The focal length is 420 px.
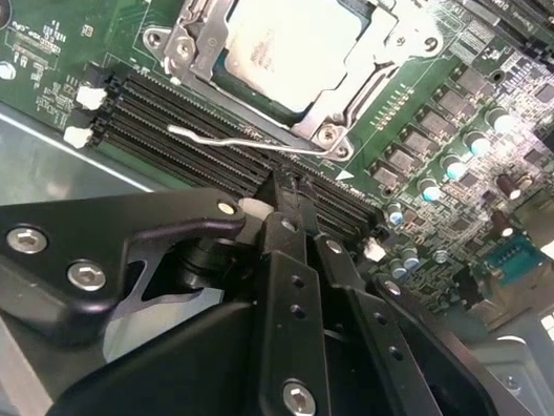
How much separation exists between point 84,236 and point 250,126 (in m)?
0.12

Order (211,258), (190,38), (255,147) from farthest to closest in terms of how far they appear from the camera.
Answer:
(255,147) > (190,38) > (211,258)

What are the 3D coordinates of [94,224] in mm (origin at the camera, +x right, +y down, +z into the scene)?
(-36, 3, 80)

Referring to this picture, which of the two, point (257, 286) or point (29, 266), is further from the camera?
point (257, 286)

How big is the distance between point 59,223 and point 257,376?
0.05m

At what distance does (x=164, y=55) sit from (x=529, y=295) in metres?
0.20

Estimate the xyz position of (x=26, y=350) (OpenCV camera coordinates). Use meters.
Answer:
(-0.039, 0.022, 0.062)

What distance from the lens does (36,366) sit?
2.39 inches

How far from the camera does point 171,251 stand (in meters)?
0.11

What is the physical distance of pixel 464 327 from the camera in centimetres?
22.9

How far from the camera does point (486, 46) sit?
0.17 metres

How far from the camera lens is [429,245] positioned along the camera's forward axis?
0.22m

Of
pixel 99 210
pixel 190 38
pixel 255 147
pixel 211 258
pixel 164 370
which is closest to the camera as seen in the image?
pixel 164 370

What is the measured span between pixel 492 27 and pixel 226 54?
10.1cm

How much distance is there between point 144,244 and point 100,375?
0.105 feet

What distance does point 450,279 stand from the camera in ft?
0.78

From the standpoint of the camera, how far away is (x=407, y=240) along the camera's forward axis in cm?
22.2

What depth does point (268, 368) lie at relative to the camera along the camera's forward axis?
0.214 feet

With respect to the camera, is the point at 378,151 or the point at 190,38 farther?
the point at 378,151

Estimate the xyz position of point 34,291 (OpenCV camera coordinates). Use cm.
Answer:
(-3.8, 1.3, 6.2)

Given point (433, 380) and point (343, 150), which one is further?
point (343, 150)

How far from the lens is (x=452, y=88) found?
17.4 centimetres

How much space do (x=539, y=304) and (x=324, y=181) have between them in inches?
4.64
